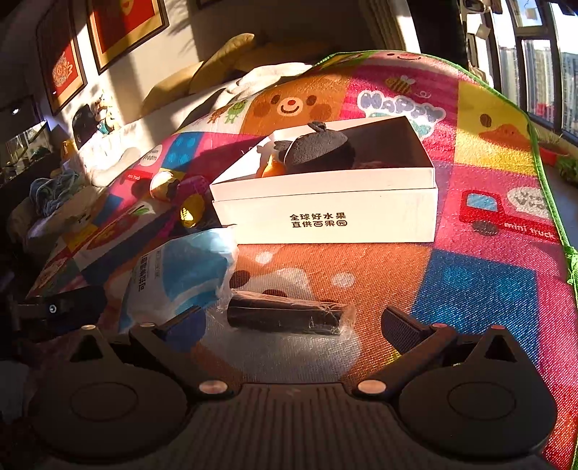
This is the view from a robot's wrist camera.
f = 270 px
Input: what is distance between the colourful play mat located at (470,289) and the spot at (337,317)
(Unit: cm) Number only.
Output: 9.9
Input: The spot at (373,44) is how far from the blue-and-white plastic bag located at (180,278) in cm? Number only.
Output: 109.6
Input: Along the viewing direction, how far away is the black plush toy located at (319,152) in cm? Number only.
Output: 28.6
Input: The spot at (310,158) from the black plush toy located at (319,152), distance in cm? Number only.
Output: 1.3
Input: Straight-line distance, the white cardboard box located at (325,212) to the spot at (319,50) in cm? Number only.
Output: 96.8
